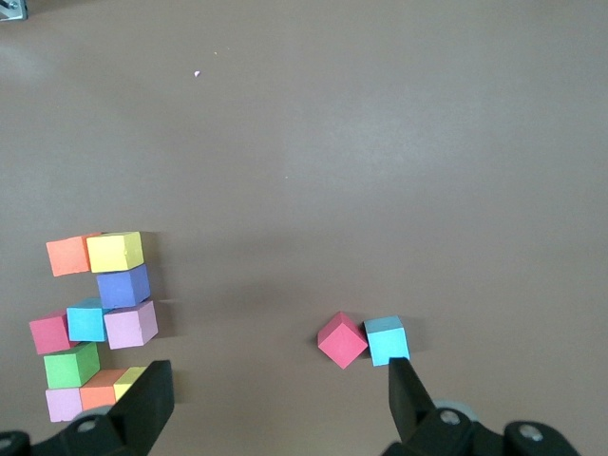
- point-to-point distance the surface at 198,118–the surface at 372,134 (cm): 30
- range to the surface at 102,30 (cm): 62
- light blue block pixel: 388,340
- the table at pixel 380,170 depth from viewpoint (cm): 63
